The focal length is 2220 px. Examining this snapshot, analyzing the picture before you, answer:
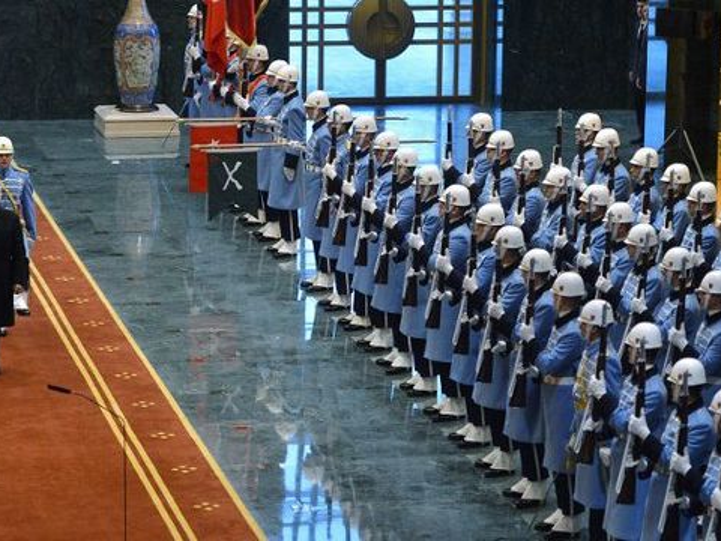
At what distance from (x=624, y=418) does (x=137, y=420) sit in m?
4.69

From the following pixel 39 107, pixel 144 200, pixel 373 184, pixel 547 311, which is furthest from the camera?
pixel 39 107

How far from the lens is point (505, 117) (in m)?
30.4

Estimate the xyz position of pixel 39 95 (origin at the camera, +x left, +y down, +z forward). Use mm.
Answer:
(4304, -2349, 29707)

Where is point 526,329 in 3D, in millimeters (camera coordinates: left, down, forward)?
(-1053, 377, 14095)

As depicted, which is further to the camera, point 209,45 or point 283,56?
point 283,56

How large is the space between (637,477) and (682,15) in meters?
12.9

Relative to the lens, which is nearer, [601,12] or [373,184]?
[373,184]

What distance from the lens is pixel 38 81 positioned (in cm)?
2969

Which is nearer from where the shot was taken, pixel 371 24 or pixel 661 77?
pixel 661 77

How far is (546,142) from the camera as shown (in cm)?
2826

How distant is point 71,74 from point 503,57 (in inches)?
235

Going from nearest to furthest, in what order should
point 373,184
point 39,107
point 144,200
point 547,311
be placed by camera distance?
point 547,311
point 373,184
point 144,200
point 39,107

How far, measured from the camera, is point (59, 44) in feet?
97.4

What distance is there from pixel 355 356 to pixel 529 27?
13.4 meters

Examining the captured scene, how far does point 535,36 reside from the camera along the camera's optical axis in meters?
30.5

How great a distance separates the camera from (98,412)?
638 inches

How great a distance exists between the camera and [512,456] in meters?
15.0

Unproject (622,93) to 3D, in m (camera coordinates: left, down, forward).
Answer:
(-3.66, -2.46, 31.01)

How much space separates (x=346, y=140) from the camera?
1923 cm

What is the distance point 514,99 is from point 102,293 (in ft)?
39.6

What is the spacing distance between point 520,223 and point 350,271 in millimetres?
1953

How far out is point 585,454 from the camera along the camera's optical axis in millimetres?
13044
